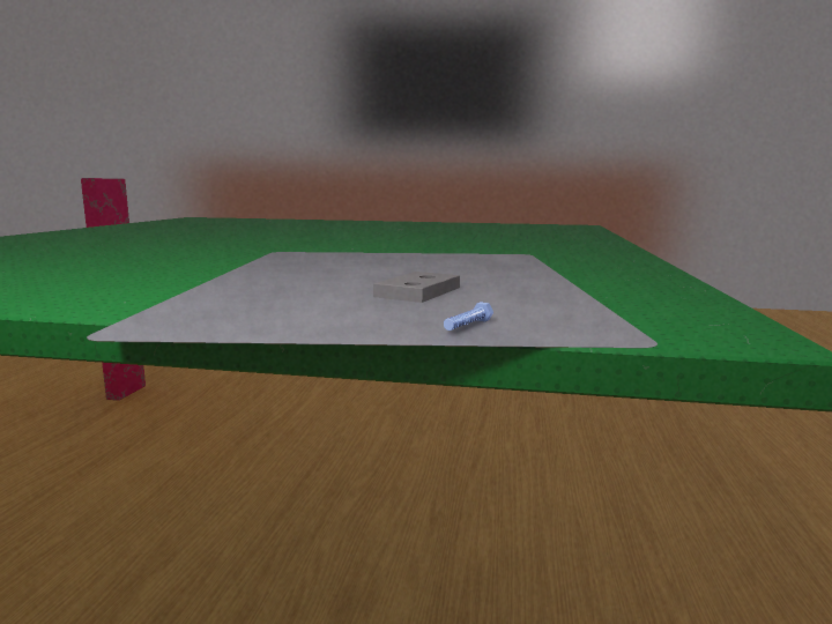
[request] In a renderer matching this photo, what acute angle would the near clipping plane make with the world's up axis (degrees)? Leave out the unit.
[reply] 13
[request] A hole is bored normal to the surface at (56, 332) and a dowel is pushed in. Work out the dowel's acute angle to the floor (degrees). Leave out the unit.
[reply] 0
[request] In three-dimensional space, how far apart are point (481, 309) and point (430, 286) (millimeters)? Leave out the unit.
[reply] 87
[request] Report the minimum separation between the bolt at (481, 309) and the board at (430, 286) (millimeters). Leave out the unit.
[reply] 67
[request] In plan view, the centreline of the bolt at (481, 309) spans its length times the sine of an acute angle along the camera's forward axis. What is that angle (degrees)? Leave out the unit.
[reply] 55
